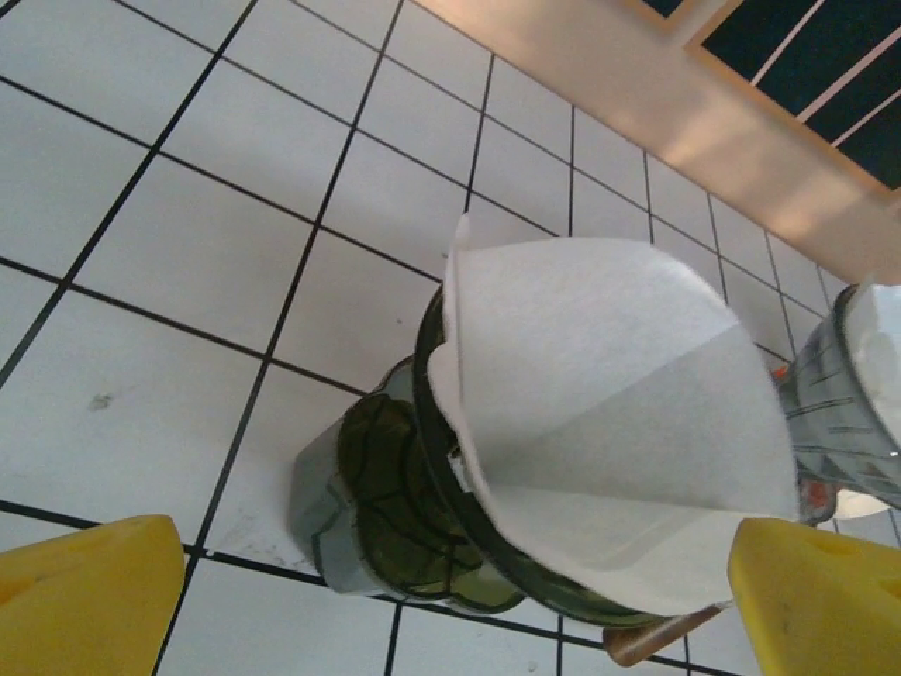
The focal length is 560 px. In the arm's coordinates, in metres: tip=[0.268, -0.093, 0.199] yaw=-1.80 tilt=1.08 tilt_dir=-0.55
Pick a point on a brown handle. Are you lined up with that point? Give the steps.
Brown handle: pixel (627, 647)
Where the gripper would land if lowered vertically: (227, 618)
Offset right in the image ≈ 0.184 m
Offset up in the image ≈ -0.009 m
Image right, in the arm's axes = (cos(yaw), sin(yaw)) = (cos(-1.80), sin(-1.80)) = (-0.227, -0.974)
Image up, in the arm's axes = (-sin(yaw), cos(yaw)) = (0.974, -0.227)
Move = offset right × image right + offset up × image up = 0.184 × (-0.227, -0.974) + (-0.009) × (0.974, -0.227) = (-0.051, -0.177) m
New position = tip + move = (0.268, -0.093) + (-0.051, -0.177) = (0.217, -0.270) m
Length of the move = √((-0.051)² + (-0.177)²) = 0.184 m
Lined up (within 0.02 m)? 0.184 ≥ 0.02, so no
